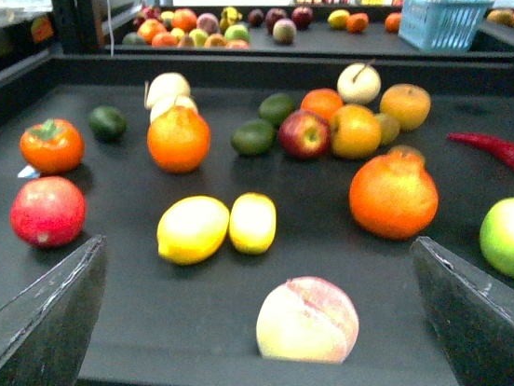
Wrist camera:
Query: Lateral offset direction of the pomegranate relative to the TCP: left or right?
Result: left
Query: How far off are the gripper fingertips from the big dimpled orange fruit? Report lengths in meters. Roughly is fine.
Result: 0.37
Query: What lateral correction lines the TCP up with the peach? Report lengths in meters. Roughly is fine. Positive means right.
Result: +0.05
Query: Find how much the peach is above or below the end effector axis, per the wrist camera. Report lengths in meters. Roughly is fine. Positive means up.
Result: -0.17
Query: Forward distance along the gripper's pointing direction, fingertips to the peach? Report lengths in meters. Roughly is fine.
Result: 0.11
Query: Advance the TCP 0.13m along its approach direction: would it remain short of the pomegranate?
Result: yes
